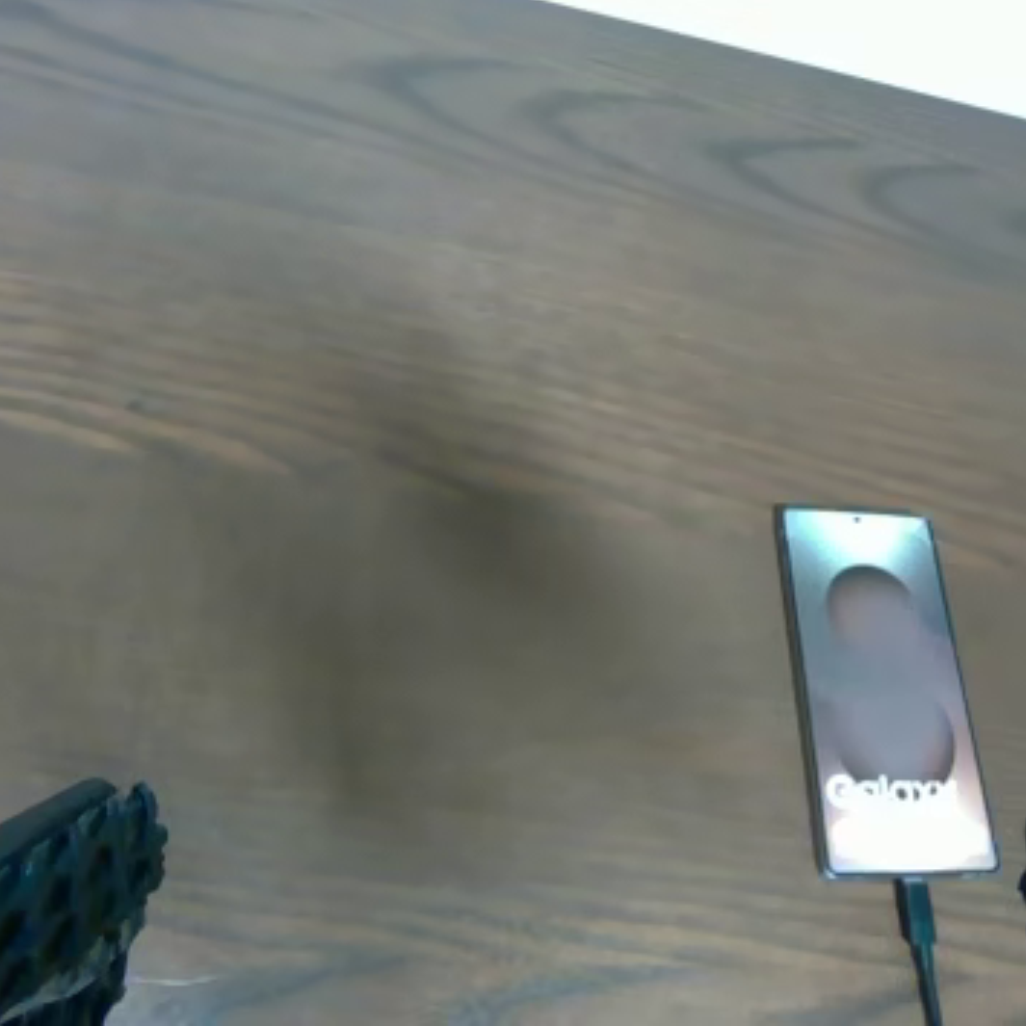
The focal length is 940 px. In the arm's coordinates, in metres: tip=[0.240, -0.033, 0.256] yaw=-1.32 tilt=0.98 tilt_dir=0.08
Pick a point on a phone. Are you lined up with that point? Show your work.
Phone: pixel (885, 712)
Going straight down, the gripper lands at: (398, 964)
Gap right in the image ≈ 0.194 m
Gap up in the image ≈ 0.101 m
Image right, in the arm's axes = (cos(yaw), sin(yaw)) = (cos(-1.32), sin(-1.32)) = (0.248, -0.969)
Image up, in the arm's axes = (-sin(yaw), cos(yaw)) = (0.969, 0.248)
Move = gap right * image right + gap up * image up = 0.194 * (0.248, -0.969) + 0.101 * (0.969, 0.248) = (0.146, -0.163) m
Target = tip + move = (0.240, -0.033) + (0.146, -0.163) = (0.386, -0.196) m
Distance to move = sqrt(0.146^2 + (-0.163)^2) = 0.219 m
Lined up (within 0.02 m)? 0.219 >= 0.02, so no
